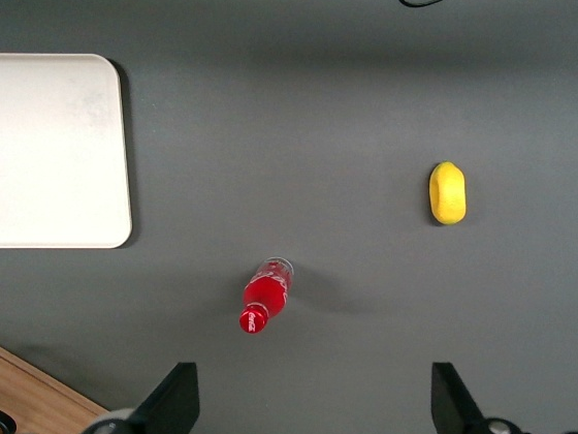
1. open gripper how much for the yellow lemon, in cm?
5cm
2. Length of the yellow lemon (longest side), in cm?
9cm
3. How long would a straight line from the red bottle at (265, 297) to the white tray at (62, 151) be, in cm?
38cm
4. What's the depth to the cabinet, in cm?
58cm
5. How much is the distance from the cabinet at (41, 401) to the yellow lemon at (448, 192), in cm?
66cm
